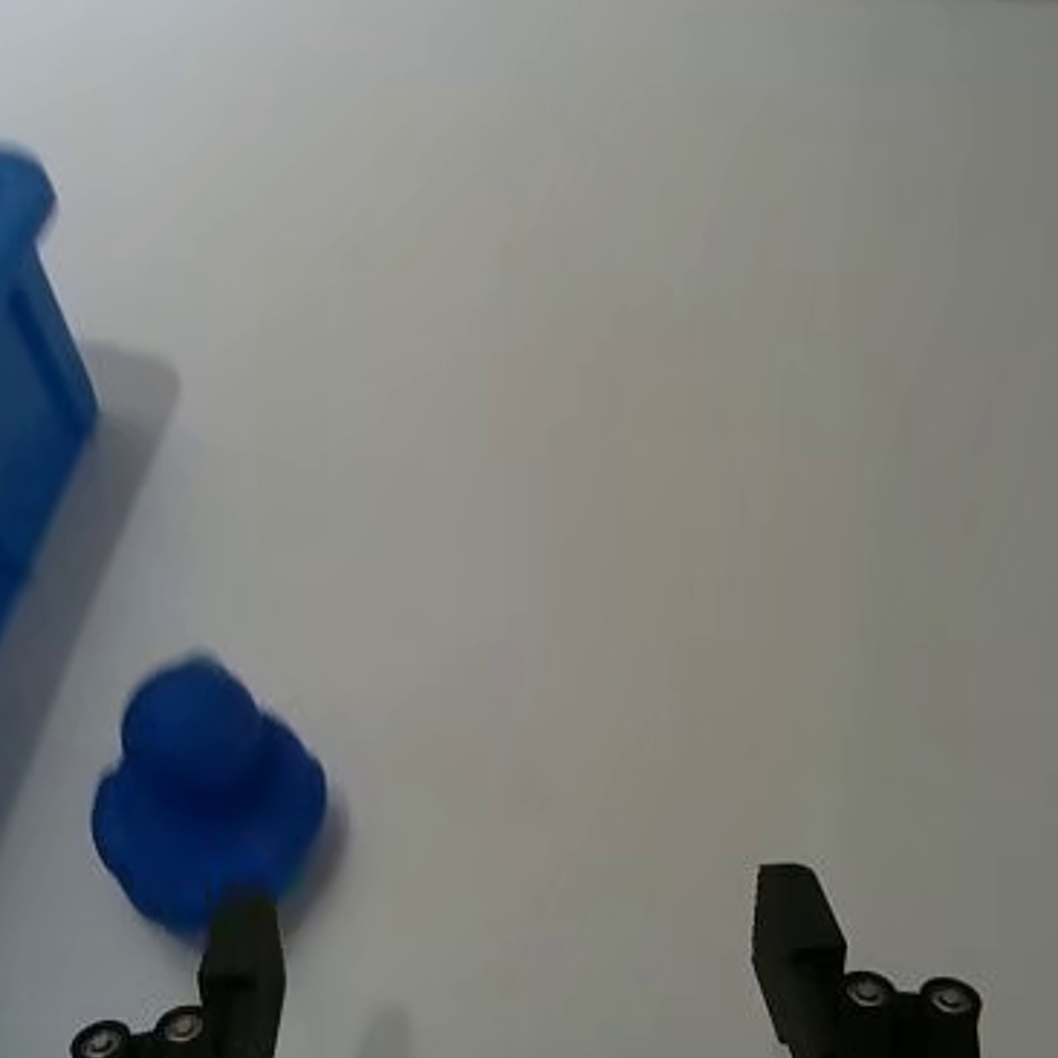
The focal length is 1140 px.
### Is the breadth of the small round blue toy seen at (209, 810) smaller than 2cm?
No.

